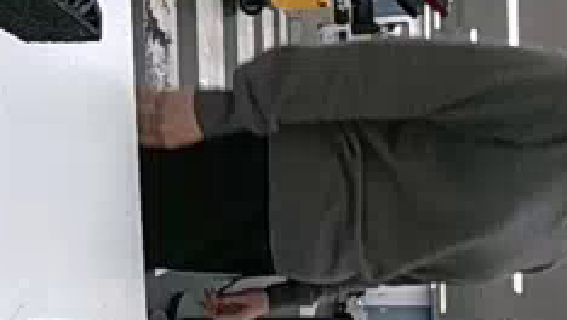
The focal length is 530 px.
Depth to the surface at (32, 168), please. Reply in plain English. Relative to the camera, the surface at (32, 168) sits at a depth of 42.1 cm.
Depth to the surface at (556, 294), please. Reply in plain English. Relative to the camera, the surface at (556, 294) sits at a depth of 478.5 cm.
Depth to the surface at (548, 134), please. Reply in plain English. Relative to the camera, the surface at (548, 134) sits at a depth of 75.6 cm.
Depth to the surface at (32, 178), please. Reply in plain English. Relative to the camera, the surface at (32, 178) sits at a depth of 42.0 cm.
Depth to the surface at (478, 78), please. Reply in plain English. Relative to the camera, the surface at (478, 78) sits at a depth of 74.4 cm.
Depth to the surface at (408, 81), please. Reply in plain English. Relative to the camera, the surface at (408, 81) sits at a depth of 77.2 cm.
